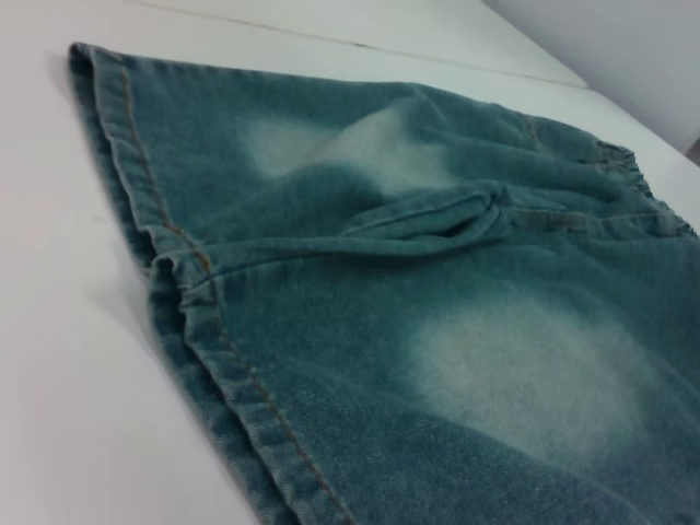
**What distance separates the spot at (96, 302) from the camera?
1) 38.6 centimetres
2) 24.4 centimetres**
2

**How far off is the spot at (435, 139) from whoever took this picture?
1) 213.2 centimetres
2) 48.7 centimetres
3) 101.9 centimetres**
2

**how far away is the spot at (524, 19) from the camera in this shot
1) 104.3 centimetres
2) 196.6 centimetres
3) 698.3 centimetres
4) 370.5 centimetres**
1

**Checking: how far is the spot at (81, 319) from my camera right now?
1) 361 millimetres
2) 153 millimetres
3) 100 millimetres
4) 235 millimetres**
4

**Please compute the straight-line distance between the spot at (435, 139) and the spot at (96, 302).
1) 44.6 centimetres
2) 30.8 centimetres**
2

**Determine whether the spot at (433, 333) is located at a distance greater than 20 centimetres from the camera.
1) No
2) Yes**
2

